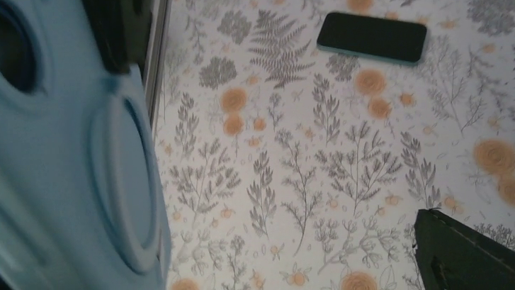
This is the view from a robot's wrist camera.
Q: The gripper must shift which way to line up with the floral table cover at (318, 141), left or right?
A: Right.
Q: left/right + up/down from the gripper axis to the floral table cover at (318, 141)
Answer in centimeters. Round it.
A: 5 cm right and 12 cm down.
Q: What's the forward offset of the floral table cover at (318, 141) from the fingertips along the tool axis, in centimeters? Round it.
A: ~28 cm.
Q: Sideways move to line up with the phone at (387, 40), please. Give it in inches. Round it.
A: 6 in right.
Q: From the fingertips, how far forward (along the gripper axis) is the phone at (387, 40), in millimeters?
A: ~372 mm.
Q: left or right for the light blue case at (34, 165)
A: Left.
